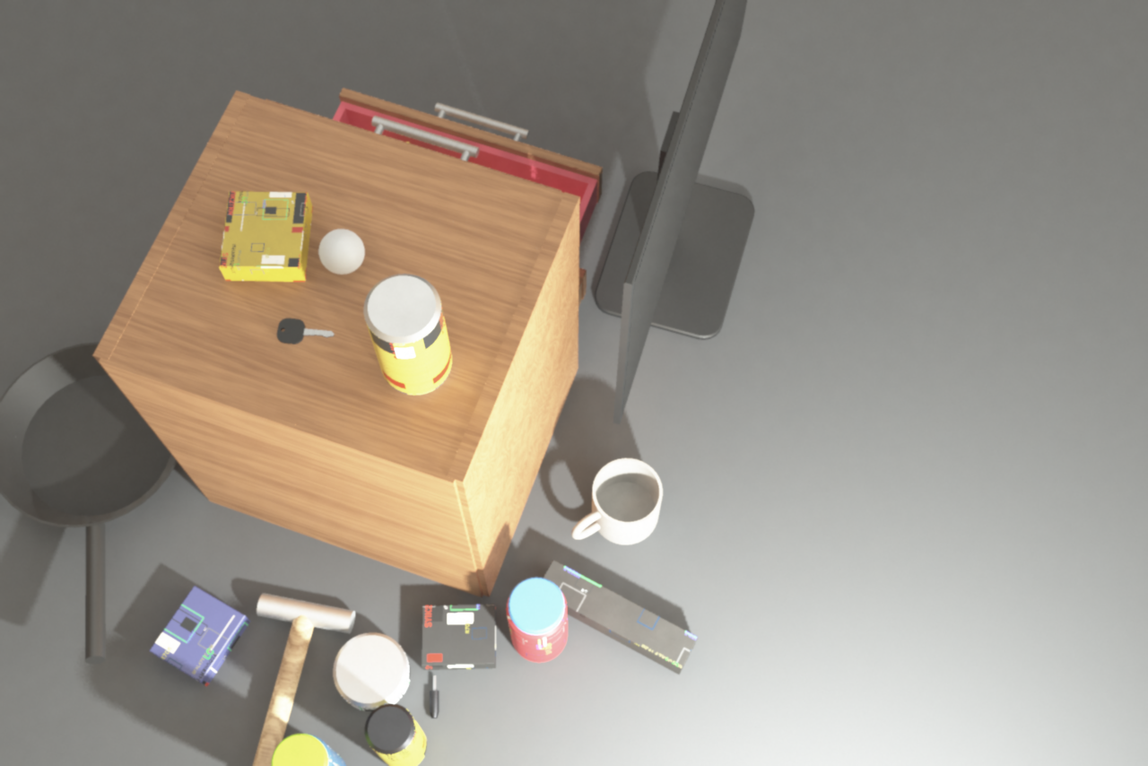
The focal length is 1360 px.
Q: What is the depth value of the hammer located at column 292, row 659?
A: about 5.1 ft
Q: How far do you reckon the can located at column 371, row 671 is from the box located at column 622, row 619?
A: about 1.0 ft
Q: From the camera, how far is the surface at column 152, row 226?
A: about 5.9 ft
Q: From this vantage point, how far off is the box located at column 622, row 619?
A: about 5.1 ft
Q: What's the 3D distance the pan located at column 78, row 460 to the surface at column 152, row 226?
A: about 1.1 ft
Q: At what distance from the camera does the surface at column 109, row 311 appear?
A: about 5.8 ft
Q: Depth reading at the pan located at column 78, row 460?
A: about 5.5 ft
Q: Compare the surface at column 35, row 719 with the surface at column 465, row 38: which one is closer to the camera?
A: the surface at column 35, row 719
